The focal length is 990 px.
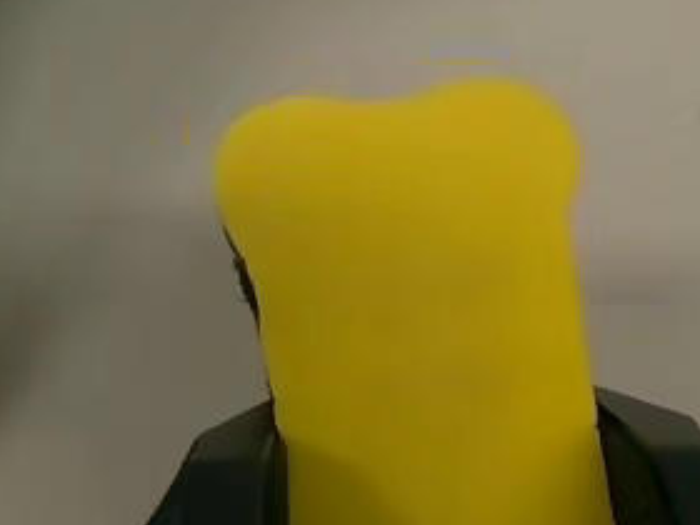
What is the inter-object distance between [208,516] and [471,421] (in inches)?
1.00

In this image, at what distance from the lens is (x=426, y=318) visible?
90 millimetres

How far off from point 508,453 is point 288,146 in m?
0.04

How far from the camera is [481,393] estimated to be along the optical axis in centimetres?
8.7

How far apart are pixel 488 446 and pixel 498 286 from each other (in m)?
0.01

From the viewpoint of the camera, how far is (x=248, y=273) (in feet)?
0.30

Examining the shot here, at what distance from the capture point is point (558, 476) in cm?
8.4

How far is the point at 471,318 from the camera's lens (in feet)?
0.29

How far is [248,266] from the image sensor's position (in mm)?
92

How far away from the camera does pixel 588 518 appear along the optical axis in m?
0.08

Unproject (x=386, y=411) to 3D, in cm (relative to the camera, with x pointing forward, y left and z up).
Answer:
(8.6, -0.3, -1.3)

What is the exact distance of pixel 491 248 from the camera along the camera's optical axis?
0.303 feet

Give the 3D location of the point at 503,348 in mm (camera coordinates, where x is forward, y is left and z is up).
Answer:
(89, -14, -8)

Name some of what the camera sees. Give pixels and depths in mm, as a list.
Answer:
- eraser [426,423]: 86 mm
